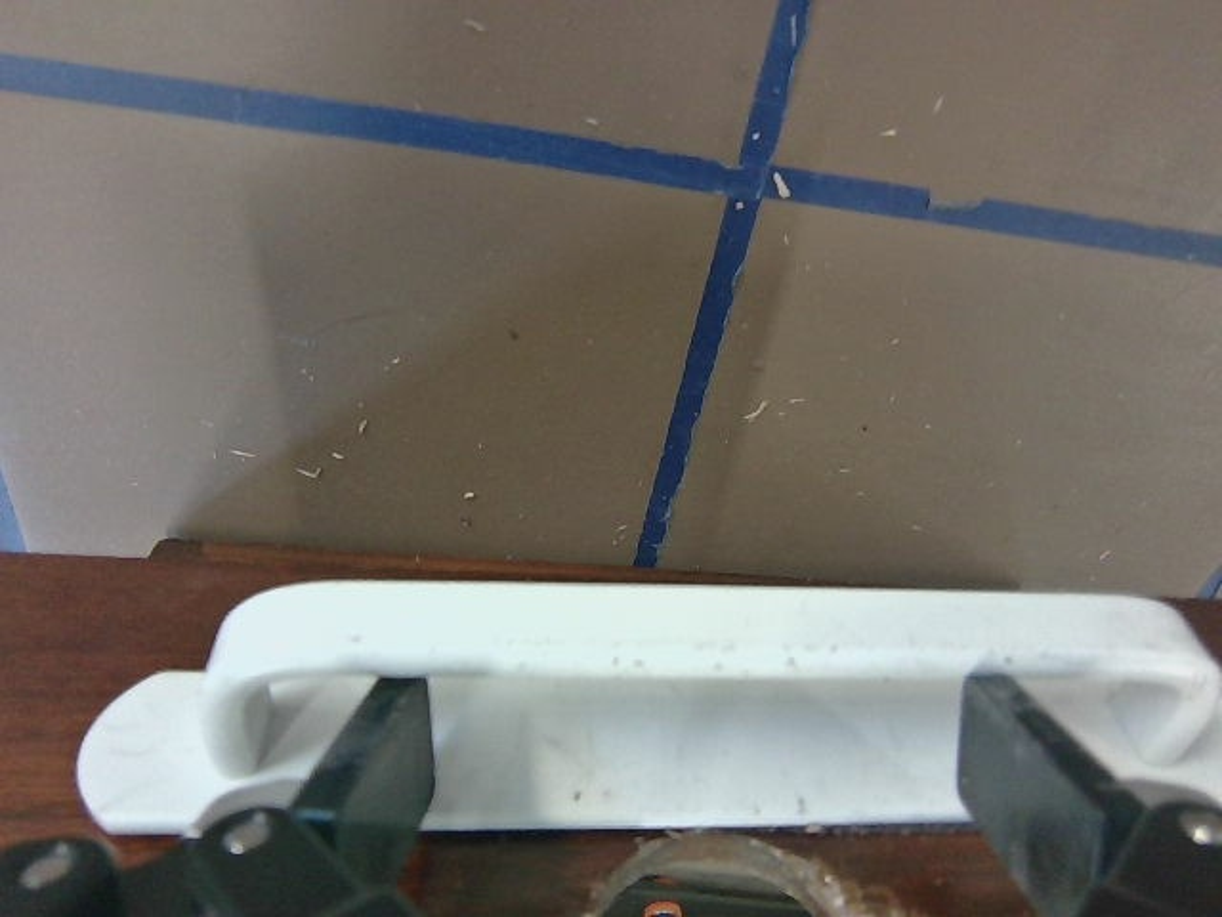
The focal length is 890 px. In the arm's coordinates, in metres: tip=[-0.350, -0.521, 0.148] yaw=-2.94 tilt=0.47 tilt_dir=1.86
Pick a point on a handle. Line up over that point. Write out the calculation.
Handle: pixel (707, 640)
Going straight down, the gripper lands at: (648, 286)
Offset right in the image ≈ 0.001 m
Offset up in the image ≈ 0.022 m (as if seen from straight overhead; perspective puts the point's pixel below the landing spot)
Image right, in the arm's axes = (cos(yaw), sin(yaw)) = (cos(-2.94), sin(-2.94)) = (-0.980, -0.200)
Image up, in the arm's axes = (-sin(yaw), cos(yaw)) = (0.200, -0.980)
Move = offset right × image right + offset up × image up = 0.001 × (-0.980, -0.200) + 0.022 × (0.200, -0.980) = (0.003, -0.022) m
Target = tip + move = (-0.350, -0.521) + (0.003, -0.022) = (-0.347, -0.543) m
Distance to move = √(0.003² + (-0.022)²) = 0.022 m
Already lined up (within 0.02 m)? 0.022 ≥ 0.02, so no
